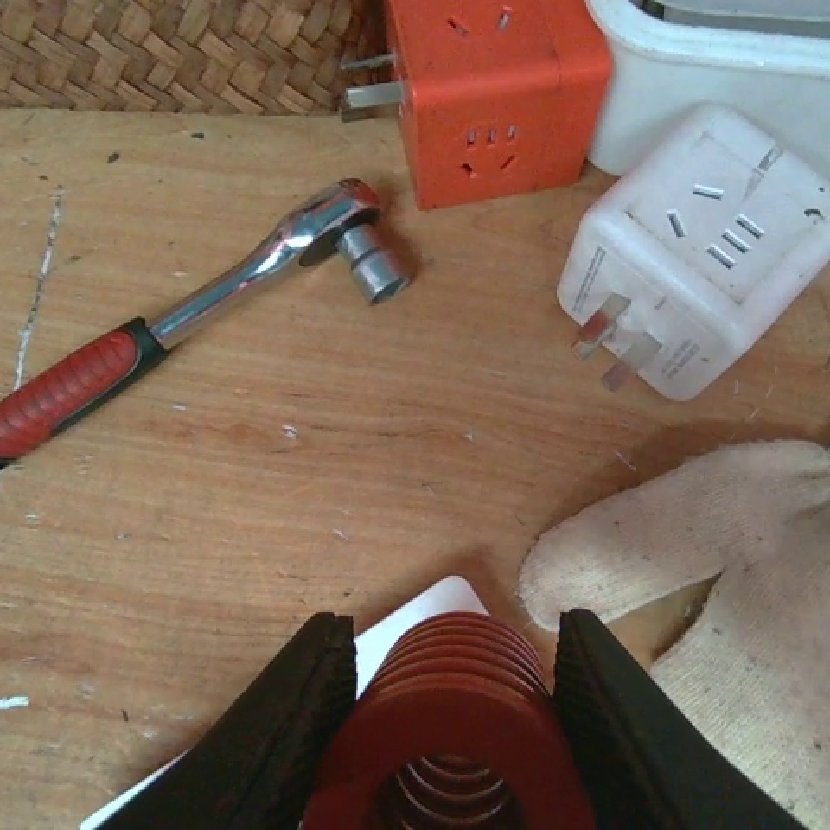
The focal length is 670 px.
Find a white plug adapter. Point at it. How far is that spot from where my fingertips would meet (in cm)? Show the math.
Where the fingertips would meet: at (457, 643), depth ≈ 9.6 cm
White plug adapter: at (701, 246), depth ≈ 17.5 cm
Ahead = object depth - fingertip depth = 17.5 - 9.6 = 7.9 cm
Right of the fingertips ≈ 6.5 cm
Down from the fingertips ≈ -7.6 cm
Total distance = √(ahead² + right² + down²) = √(7.9² + 6.5² + (-7.6)²) = 12.7 cm
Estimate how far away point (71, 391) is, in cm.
20.1
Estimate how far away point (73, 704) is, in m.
0.19
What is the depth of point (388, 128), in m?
0.25
